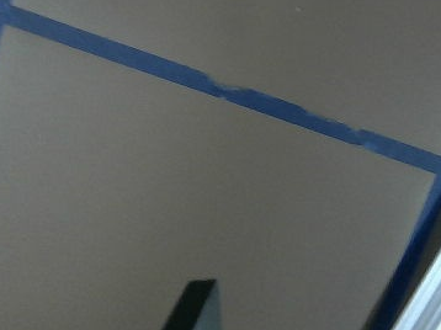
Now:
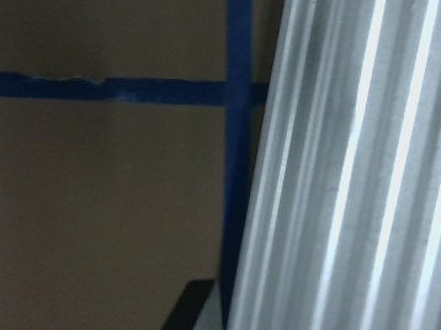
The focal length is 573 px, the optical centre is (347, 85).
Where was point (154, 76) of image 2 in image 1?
[394, 139]
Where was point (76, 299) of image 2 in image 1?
[278, 277]
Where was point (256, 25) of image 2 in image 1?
out of view
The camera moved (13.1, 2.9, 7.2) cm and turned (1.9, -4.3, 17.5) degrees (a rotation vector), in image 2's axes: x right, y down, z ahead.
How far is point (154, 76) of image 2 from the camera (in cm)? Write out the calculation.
Same point in image 1: (394, 139)
Lens distortion: small
Corrected for the turn = (394, 139) rotated by (-1.9, 4.3, -17.5) degrees = (454, 135)
Parallax in x = 454 − 154 = 300 px
Pixels from centre = 454 − 347 = 107 px
Depth = (focal length × move right − pixels from centre × move ahead) ÷ parallax = (573 × 13.1 − 107 × 7.2) ÷ 300 = (7506.3 − 770.4) ÷ 300 = 6735.9 ÷ 300 = 22.5 cm
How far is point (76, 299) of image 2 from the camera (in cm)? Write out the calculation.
Same point in image 1: (278, 277)
Lens distortion: small
Corrected for the turn = (278, 277) rotated by (-1.9, 4.3, -17.5) degrees = (384, 303)
Parallax in x = 384 − 76 = 308 px
Pixels from centre = 384 − 347 = 37 px
Depth = (focal length × move right − pixels from centre × move ahead) ÷ parallax = (573 × 13.1 − 37 × 7.2) ÷ 308 = (7506.3 − 266.4) ÷ 308 = 7239.9 ÷ 308 = 23.5 cm
